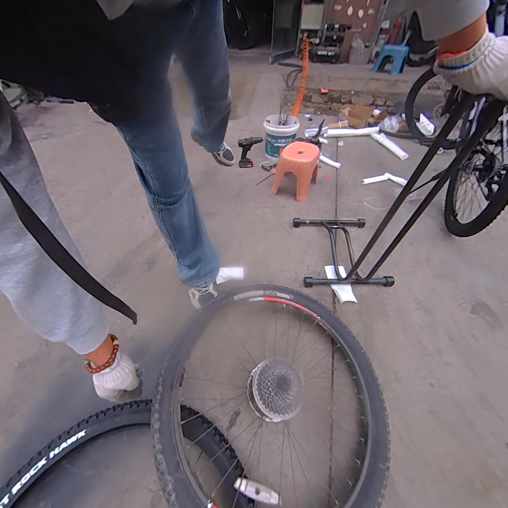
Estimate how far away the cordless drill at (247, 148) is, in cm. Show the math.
Edges: (250, 136), (250, 167)
Physical size: about 23.3 cm
Size in pixels = 167 - 136 = 31 px
Focal length: about 220 px
Depth = focal length * physical size / size in pixels = 220 * 23.3 / 31 = 165.4 cm
